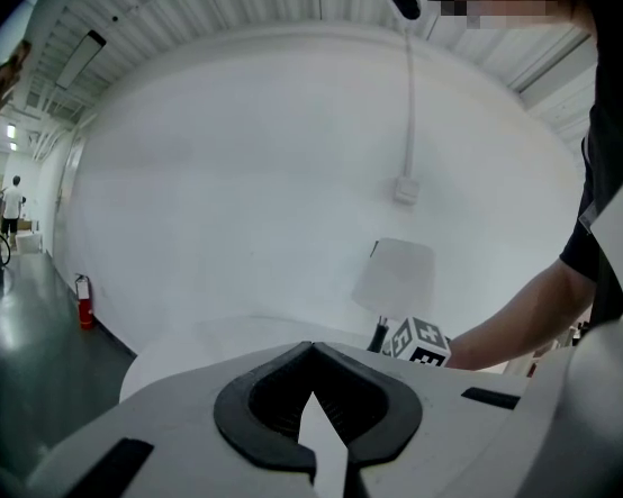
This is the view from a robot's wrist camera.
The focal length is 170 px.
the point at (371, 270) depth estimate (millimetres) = 389
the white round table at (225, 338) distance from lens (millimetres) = 403
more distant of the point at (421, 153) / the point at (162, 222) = point at (162, 222)
